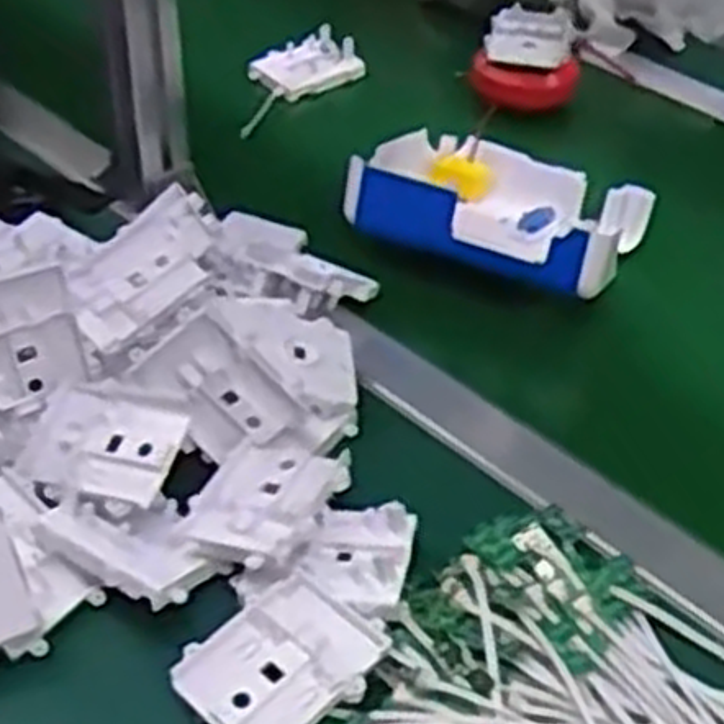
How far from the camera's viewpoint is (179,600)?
572 mm

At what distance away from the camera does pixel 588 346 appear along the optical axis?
790mm

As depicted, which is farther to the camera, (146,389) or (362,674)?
(146,389)

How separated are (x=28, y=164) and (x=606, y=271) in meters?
0.426

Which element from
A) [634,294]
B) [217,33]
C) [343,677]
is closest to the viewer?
[343,677]

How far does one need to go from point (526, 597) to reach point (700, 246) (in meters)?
0.320

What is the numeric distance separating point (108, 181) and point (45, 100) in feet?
0.346

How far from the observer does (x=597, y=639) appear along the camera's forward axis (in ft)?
1.876

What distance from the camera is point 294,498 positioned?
0.606m

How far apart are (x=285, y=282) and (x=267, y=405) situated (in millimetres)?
122

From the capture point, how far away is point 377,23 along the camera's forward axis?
1082mm

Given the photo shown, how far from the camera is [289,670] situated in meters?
0.541

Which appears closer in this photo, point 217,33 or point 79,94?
point 79,94

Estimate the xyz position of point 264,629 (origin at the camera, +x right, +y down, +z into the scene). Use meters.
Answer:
(-0.044, 0.122, 0.555)

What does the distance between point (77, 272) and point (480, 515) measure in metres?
0.267

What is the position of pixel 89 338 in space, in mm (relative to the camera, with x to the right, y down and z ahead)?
(-151, -13, 662)

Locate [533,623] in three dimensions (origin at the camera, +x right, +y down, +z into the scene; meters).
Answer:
(0.081, 0.124, 0.570)

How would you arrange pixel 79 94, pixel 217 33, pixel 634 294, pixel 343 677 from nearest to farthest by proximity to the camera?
pixel 343 677 < pixel 634 294 < pixel 79 94 < pixel 217 33

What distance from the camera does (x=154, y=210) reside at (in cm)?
77.8

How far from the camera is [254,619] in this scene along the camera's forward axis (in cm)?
56.0

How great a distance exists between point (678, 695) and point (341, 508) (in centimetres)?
18.6

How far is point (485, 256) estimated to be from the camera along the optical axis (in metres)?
0.773
